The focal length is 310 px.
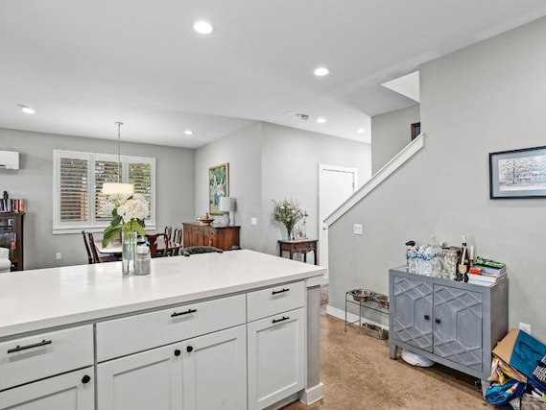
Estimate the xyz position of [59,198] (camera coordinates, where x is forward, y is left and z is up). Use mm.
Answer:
(6080, 4116, 129)

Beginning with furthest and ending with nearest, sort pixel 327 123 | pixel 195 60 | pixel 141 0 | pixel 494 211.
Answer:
pixel 327 123 → pixel 195 60 → pixel 494 211 → pixel 141 0

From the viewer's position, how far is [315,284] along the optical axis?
211 centimetres

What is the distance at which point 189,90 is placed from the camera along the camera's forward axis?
147 inches

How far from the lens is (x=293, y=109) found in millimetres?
4403

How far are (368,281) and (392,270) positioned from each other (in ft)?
2.64

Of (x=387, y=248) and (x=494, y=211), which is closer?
(x=494, y=211)

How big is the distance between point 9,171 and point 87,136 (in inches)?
55.6

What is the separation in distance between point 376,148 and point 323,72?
1.81 m

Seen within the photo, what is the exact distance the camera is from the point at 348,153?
622 centimetres

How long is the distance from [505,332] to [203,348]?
232cm

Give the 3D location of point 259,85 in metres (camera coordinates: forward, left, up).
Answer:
(3.56, 0.15, 1.37)

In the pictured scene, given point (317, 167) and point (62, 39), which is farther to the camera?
point (317, 167)

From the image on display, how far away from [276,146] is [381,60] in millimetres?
2501

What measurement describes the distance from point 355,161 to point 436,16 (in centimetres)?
417

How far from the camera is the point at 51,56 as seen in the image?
9.52 ft

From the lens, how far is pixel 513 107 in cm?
237

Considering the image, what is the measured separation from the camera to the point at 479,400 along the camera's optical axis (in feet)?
6.97

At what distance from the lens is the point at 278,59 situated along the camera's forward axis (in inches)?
115

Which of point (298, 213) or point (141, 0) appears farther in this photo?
point (298, 213)

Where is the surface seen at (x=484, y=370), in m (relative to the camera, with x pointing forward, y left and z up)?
(2.14, -1.51, -1.18)

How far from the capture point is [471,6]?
6.91 feet

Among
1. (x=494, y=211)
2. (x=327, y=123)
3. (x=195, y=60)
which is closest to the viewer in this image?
(x=494, y=211)
